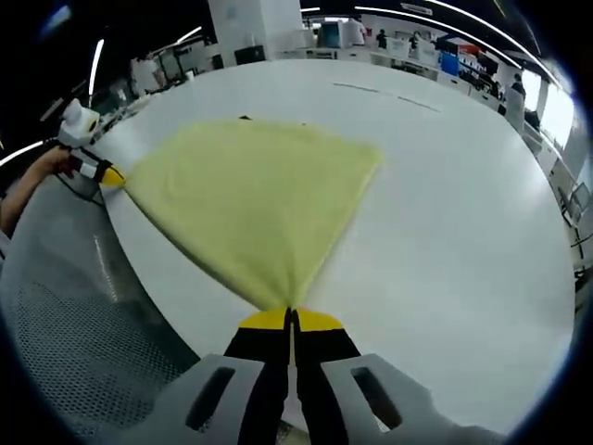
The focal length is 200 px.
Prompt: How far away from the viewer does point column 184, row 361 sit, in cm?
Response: 10.5

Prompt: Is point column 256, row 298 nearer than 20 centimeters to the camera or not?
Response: yes

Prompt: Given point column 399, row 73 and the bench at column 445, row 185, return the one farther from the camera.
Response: point column 399, row 73

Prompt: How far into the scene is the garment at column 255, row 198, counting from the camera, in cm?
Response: 18.5

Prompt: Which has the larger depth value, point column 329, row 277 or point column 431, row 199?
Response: point column 431, row 199

